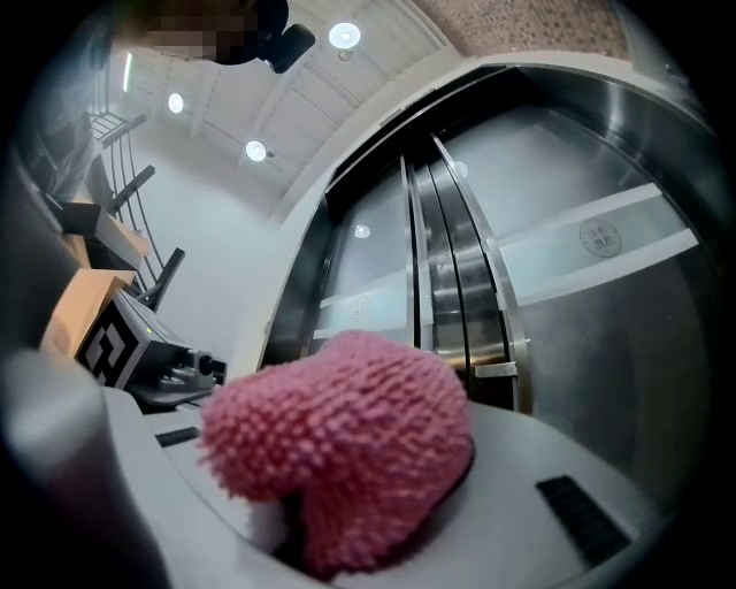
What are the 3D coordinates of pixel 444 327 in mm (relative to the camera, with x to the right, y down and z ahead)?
(216, 94, 462)

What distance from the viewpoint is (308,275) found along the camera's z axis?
1.17m

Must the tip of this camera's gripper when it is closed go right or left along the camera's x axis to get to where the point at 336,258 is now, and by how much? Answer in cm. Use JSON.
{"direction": "left", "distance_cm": 21.0}

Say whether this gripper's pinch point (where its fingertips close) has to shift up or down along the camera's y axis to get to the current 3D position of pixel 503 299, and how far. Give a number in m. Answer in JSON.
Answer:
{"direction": "up", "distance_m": 0.039}

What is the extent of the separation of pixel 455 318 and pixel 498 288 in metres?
0.14

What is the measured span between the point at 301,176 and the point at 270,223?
1.52m

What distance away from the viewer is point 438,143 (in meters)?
0.74

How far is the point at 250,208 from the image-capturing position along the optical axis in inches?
151.30

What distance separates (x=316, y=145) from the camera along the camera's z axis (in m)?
3.36

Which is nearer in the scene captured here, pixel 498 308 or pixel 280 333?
pixel 498 308

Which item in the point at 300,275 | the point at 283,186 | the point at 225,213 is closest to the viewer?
the point at 300,275

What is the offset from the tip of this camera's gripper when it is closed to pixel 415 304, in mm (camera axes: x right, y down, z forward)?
(141, -24, 367)

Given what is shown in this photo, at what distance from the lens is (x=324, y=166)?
3.36 meters

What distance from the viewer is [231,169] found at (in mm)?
3479

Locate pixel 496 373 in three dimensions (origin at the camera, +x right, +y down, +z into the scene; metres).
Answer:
(0.243, 0.150, 0.268)

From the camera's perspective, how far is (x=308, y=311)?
1.09m

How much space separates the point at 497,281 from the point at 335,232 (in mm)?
1266

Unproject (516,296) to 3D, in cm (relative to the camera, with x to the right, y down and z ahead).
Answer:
(38.6, 0.6, 36.8)

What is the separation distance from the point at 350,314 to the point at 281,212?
498.7 centimetres

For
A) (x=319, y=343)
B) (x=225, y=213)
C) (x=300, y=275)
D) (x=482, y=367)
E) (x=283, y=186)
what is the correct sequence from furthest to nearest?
(x=283, y=186) > (x=225, y=213) > (x=300, y=275) > (x=319, y=343) > (x=482, y=367)

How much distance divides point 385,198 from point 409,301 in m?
0.86

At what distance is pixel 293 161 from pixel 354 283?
15.828 feet

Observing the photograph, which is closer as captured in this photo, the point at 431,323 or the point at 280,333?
the point at 431,323

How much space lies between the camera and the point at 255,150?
280.5cm

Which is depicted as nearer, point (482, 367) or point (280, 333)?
point (482, 367)

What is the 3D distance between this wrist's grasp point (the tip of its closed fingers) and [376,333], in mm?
558

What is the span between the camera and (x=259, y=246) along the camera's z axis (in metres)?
3.88
